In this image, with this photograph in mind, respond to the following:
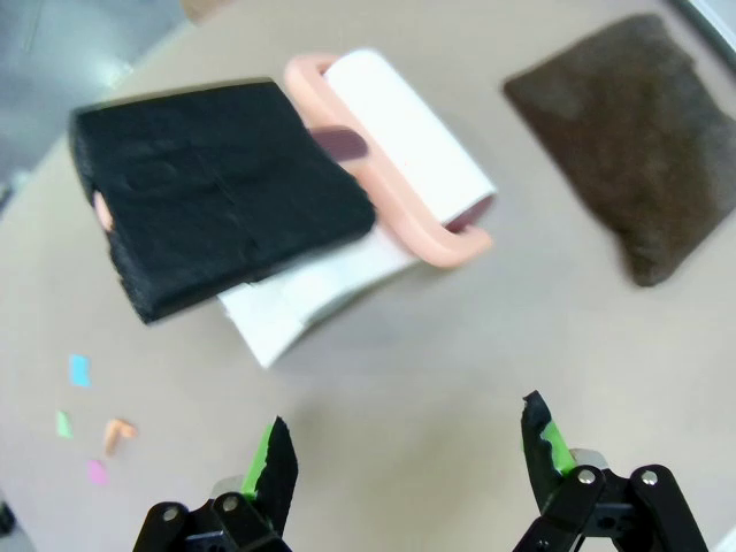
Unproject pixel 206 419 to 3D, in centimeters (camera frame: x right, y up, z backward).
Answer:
(-10.1, -8.6, -24.0)

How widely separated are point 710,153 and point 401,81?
0.717ft

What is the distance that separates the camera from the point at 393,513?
0.737 ft

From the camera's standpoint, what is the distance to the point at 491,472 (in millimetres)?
222

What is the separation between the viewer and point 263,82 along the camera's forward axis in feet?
0.510

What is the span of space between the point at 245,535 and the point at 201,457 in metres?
0.189

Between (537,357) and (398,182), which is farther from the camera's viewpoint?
(537,357)

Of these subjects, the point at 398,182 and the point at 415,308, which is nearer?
the point at 398,182

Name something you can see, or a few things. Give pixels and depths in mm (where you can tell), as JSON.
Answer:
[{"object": "white stand", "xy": [293, 312]}, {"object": "black block", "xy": [220, 220], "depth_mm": 117}, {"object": "pink-framed lint roller", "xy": [403, 161], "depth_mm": 188}]

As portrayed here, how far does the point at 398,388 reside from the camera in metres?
0.233

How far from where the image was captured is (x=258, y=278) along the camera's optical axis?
12.4 centimetres

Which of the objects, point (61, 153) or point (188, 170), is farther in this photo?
point (61, 153)

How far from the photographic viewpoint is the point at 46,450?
0.815 feet

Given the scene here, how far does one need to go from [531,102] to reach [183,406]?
295 millimetres

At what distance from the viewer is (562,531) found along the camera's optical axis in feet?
0.217

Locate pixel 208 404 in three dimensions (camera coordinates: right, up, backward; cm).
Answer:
(-9.9, -7.6, -24.1)

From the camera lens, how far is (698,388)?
213 mm

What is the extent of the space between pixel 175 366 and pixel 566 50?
345 mm
